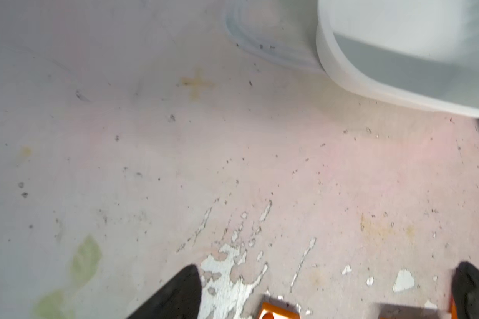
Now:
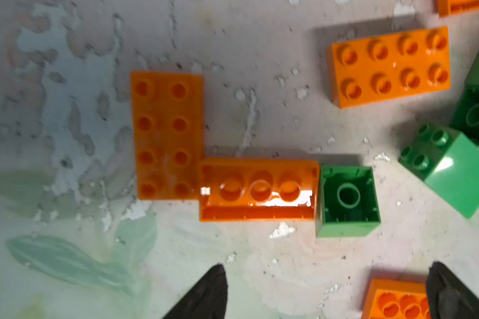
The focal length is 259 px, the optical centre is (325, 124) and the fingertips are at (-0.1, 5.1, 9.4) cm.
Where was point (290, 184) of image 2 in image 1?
out of view
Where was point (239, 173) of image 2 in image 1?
out of view
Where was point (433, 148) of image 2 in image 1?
out of view
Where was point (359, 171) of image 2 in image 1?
out of view
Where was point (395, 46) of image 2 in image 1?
out of view
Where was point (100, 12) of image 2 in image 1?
[258, 258]
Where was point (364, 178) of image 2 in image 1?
out of view
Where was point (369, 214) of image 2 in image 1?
out of view
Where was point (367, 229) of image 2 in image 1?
out of view
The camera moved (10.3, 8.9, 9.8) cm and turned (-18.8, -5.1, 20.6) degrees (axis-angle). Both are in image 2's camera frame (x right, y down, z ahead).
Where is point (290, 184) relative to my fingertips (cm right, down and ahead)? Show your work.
Match in image 1: out of view, so can't triangulate
Depth ~ 13.8 cm
Right of the camera ~ -1.8 cm
Down from the camera ~ 3.0 cm
Offset = (right, down, depth) - fingertips = (-1.8, 3.0, 13.8) - (-0.1, 5.1, 9.4) = (-1.7, -2.1, 4.4) cm
Would closing now pinch that exact spot? no
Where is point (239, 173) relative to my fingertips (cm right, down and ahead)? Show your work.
Match in image 1: out of view, so can't triangulate
Depth ~ 12.9 cm
Right of the camera = (x - centre x) * depth / focal length = (239 - 325) * 12.9 / 259 = -4.3 cm
Down from the camera = (y - centre y) * depth / focal length = (173 - 124) * 12.9 / 259 = 2.4 cm
Offset = (right, down, depth) - fingertips = (-4.3, 2.4, 12.9) - (-0.1, 5.1, 9.4) = (-4.2, -2.7, 3.5) cm
Would closing now pinch that exact spot? no
